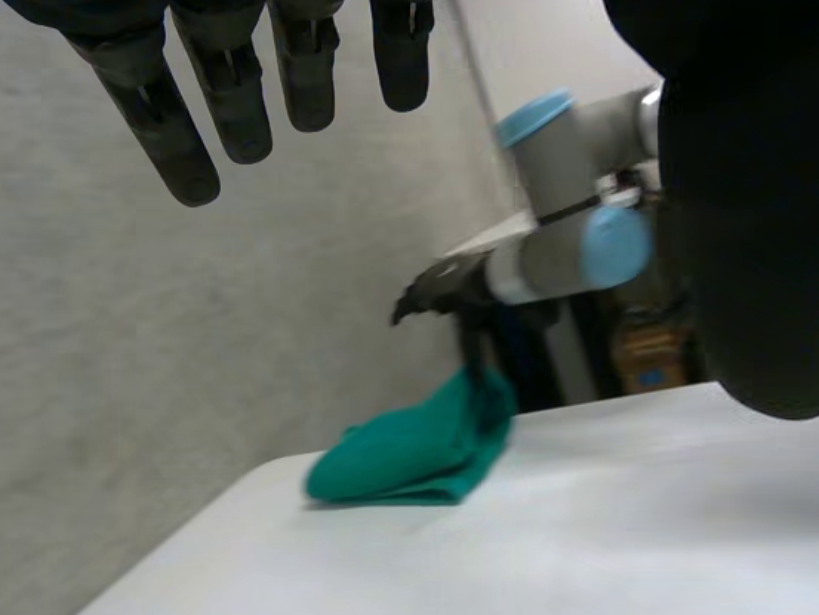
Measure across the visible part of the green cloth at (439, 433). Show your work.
Real span: about 22.4 cm
Edge pixels: (357, 504), (506, 377)
Span in the image = sqrt((506 - 357)^2 + (504 - 377)^2) = 196 px
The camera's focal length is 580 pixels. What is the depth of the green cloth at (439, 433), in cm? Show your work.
Distance from the camera = focal length * real span / span in the image = 580 * 22.4 / 196 = 66.3 cm
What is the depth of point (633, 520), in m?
0.456
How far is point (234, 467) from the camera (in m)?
0.891
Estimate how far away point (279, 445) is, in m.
0.988
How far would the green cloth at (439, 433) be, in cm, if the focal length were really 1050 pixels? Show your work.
Distance from the camera = focal length * real span / span in the image = 1050 * 22.4 / 196 = 120.0 cm
